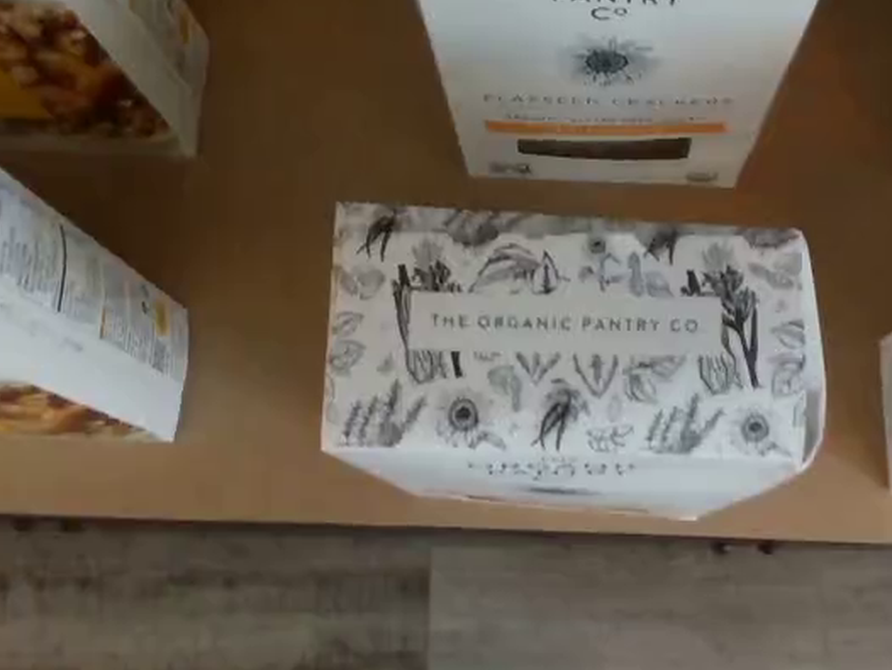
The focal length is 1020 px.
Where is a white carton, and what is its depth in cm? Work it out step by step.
Position in the image: (619, 53)
Edges: (436, 55), (792, 55)
Size in pixels = 792 - 436 = 356 px
Real size ≈ 11.8 cm
Depth = focal length × real size / size in pixels = 1020 × 11.8 / 356 = 33.8 cm
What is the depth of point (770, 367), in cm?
24.7
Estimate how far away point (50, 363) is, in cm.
32.1
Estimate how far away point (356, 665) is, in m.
0.486
